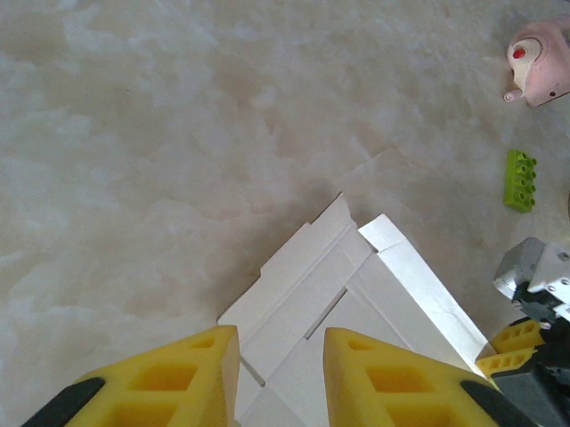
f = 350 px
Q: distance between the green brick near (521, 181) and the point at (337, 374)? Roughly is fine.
About 38 cm apart.
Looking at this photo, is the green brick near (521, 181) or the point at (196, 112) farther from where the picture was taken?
The green brick near (521, 181) is further.
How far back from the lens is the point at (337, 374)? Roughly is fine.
Roughly 8 cm from the viewpoint.
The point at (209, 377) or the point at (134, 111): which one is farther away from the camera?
The farther one is the point at (134, 111).
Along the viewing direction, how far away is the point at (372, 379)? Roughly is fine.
Roughly 7 cm.
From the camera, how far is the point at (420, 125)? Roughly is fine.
That's 34 cm.
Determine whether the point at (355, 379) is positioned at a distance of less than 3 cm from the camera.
no
